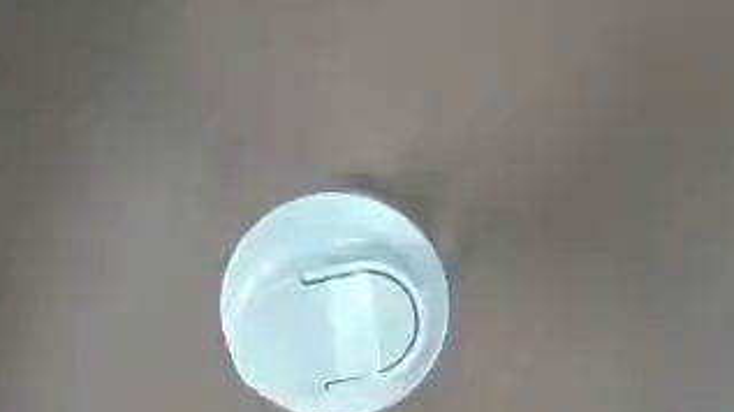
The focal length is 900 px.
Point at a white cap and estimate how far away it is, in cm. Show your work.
Pixel: (336, 283)
Endpoints: (221, 306), (448, 306)
Apparent size = 448 − 221 = 227 px
Real size ≈ 5.3 cm
Depth = focal length × real size ÷ apparent size = 900 × 5.3 ÷ 227 = 21.0 cm
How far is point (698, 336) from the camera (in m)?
0.460
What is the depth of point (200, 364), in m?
0.463
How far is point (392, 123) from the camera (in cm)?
45.3
